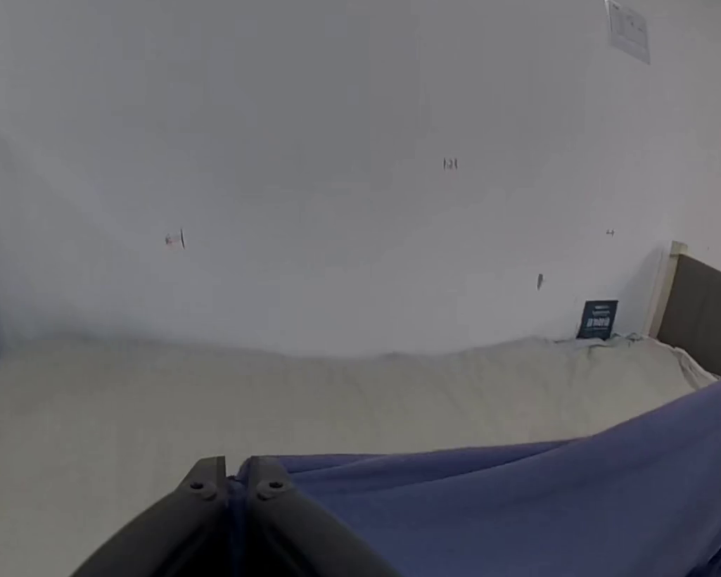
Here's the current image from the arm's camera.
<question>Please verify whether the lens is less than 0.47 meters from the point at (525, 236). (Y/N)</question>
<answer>N</answer>
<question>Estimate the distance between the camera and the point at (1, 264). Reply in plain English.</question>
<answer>Estimated at 0.733 meters.</answer>
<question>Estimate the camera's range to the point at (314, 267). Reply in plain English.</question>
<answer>Looks like 0.942 meters.</answer>
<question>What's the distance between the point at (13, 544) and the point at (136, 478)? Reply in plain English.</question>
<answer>That's roughly 0.215 meters.</answer>
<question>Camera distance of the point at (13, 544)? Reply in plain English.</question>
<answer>About 0.302 meters from the camera.</answer>
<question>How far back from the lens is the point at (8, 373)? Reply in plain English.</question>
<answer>The camera is 0.614 meters from the point at (8, 373).</answer>
